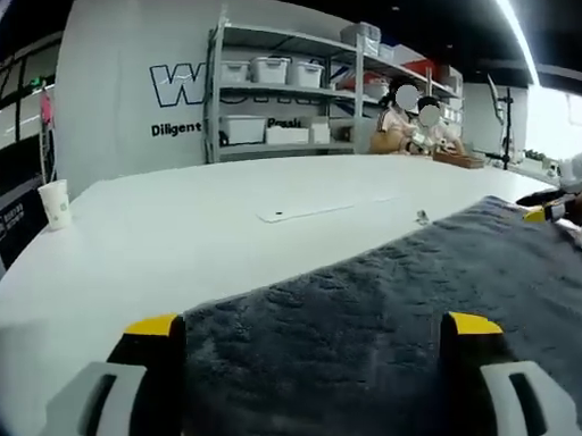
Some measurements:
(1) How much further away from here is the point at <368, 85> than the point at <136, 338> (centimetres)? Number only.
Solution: 262
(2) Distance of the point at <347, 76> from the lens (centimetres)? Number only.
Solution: 278
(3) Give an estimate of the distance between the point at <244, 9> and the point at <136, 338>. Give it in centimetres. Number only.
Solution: 311
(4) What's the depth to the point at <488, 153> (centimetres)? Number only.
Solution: 153
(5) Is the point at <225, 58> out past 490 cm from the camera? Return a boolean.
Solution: false
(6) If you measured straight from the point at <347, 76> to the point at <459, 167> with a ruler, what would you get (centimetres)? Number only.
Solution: 240
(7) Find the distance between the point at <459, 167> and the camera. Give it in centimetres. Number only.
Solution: 104
